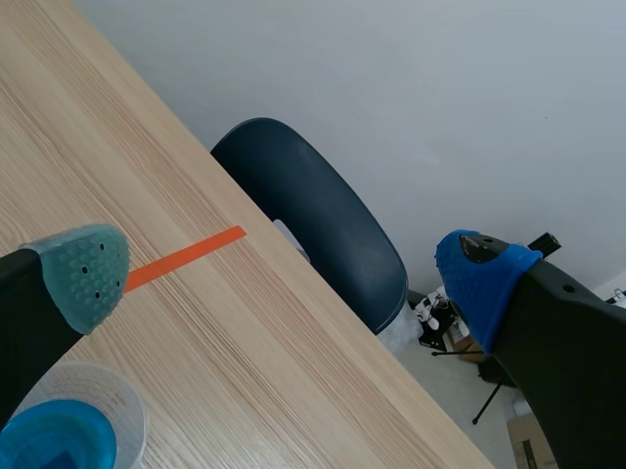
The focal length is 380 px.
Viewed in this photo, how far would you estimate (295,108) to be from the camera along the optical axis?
3.910ft

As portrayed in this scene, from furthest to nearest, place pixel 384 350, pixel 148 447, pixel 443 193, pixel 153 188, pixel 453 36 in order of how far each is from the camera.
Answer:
pixel 443 193
pixel 453 36
pixel 384 350
pixel 153 188
pixel 148 447

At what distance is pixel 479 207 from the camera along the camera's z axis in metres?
1.643

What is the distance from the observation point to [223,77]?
1085mm

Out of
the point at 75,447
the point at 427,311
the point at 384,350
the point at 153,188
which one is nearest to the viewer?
the point at 75,447

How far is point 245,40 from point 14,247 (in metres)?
0.843

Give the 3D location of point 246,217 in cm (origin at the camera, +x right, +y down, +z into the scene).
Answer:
(-11.1, -2.3, 58.8)

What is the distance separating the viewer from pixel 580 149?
1443mm

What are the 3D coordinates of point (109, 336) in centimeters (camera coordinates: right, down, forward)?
(-20.1, 10.0, 36.2)

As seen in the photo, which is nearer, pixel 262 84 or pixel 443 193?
pixel 262 84

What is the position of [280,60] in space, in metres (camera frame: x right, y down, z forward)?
(-0.109, -0.483, 1.066)

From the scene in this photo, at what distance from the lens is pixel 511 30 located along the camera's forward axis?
1.075 m

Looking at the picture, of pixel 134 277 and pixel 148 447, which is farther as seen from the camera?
pixel 134 277

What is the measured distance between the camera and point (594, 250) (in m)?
2.003

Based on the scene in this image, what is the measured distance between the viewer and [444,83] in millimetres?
1181

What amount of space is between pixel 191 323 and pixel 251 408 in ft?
0.369

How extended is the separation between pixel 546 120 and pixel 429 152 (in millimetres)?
412

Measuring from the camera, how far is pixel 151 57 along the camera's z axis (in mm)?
1009

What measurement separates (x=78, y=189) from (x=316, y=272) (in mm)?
339

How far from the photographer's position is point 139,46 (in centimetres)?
98.1

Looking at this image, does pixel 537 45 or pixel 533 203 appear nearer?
pixel 537 45

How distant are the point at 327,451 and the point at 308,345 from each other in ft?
0.417

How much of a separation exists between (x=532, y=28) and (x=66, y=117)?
118.7cm
